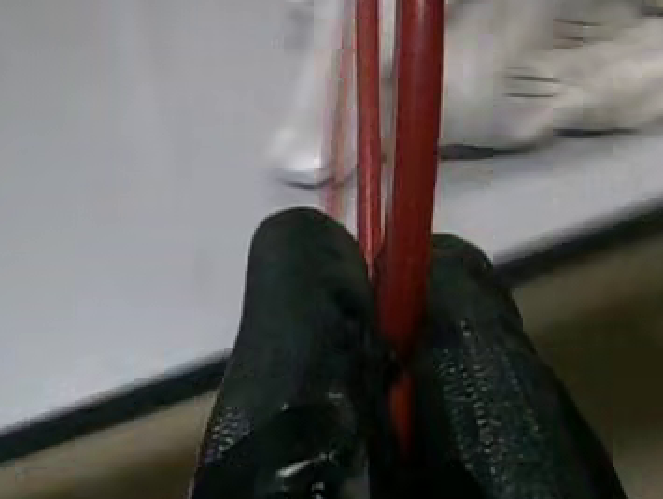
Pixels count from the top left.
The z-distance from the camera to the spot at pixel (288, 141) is 262 mm.
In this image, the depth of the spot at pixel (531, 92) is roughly 213 mm.
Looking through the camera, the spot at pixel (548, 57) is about 215 mm away.
